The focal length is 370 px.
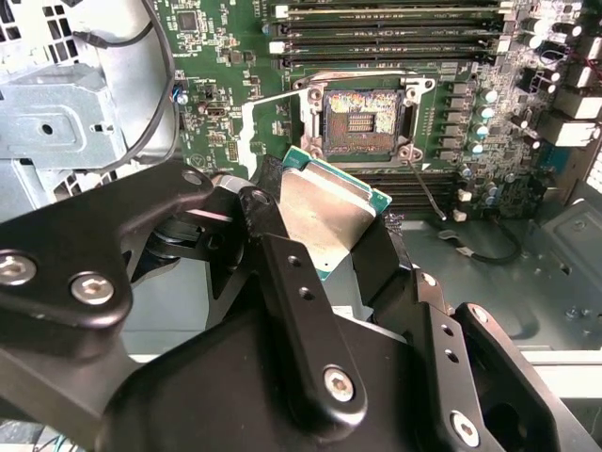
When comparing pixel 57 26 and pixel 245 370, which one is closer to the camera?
pixel 245 370

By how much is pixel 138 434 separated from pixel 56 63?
0.890 ft

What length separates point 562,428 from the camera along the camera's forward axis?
81 millimetres

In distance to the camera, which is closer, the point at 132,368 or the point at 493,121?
the point at 132,368

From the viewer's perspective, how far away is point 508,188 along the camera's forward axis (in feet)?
1.04

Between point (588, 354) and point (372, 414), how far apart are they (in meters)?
0.21

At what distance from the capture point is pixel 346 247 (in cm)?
15.7

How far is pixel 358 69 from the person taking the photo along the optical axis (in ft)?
0.86

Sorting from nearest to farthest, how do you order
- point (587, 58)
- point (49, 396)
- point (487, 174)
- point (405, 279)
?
point (49, 396) < point (405, 279) < point (587, 58) < point (487, 174)

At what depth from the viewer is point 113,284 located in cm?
6.6

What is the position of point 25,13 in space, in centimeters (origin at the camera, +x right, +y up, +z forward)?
(-16.1, 12.4, 21.7)

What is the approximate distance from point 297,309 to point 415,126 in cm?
24.4

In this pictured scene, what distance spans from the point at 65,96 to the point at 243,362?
197 millimetres

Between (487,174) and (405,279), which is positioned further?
(487,174)

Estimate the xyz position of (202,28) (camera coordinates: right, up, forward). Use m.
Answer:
(-0.066, 0.133, 0.251)

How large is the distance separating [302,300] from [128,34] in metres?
0.27

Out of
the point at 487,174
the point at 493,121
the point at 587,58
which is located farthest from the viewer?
the point at 487,174

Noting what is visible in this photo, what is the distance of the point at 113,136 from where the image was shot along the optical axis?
211mm

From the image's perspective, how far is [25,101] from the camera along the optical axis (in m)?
0.20

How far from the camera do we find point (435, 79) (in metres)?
0.27

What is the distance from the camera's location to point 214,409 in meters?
0.06

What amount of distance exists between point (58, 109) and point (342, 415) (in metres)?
0.22

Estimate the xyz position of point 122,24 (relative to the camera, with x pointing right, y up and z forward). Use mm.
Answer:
(-124, 139, 258)
